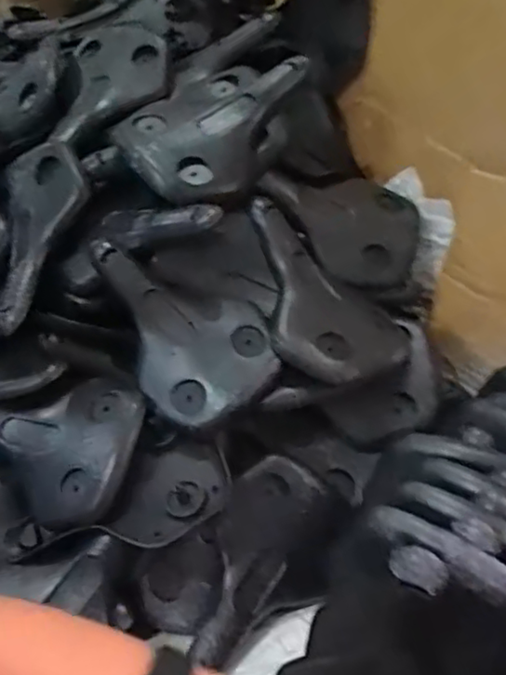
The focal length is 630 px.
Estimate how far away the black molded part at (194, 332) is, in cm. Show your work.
Edges: (113, 243), (181, 427)
Real size ≈ 22.4 cm
Size in pixels = sqrt((181 - 113)^2 + (427 - 243)^2) = 196 px
Depth = focal length * real size / size in pixels = 630 * 22.4 / 196 = 72.0 cm
